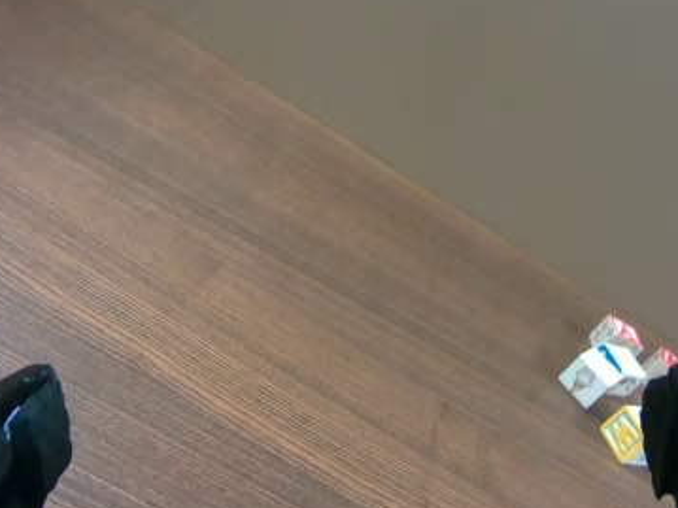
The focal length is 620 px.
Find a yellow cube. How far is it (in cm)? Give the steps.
Pixel: (622, 427)
Endpoints: (619, 411), (626, 463)
Size in the image = sqrt((626 - 619)**2 + (463 - 411)**2) = 52 px
Real size ~ 3.5 cm
Distance from the camera = focal length * real size / size in the image = 620 * 3.5 / 52 = 41.7 cm
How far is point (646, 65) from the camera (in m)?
0.559
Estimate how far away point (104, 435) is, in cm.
25.9
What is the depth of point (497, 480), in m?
0.357
